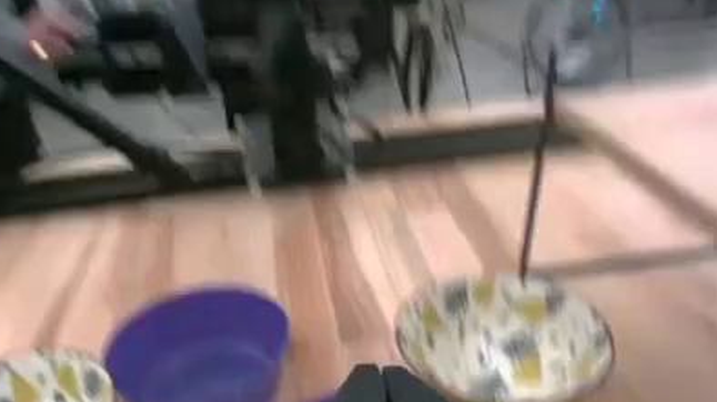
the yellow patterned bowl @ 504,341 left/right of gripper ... right
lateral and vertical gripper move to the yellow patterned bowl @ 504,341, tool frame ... 11 centimeters right and 12 centimeters down
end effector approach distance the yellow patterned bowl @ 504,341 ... 26 centimeters
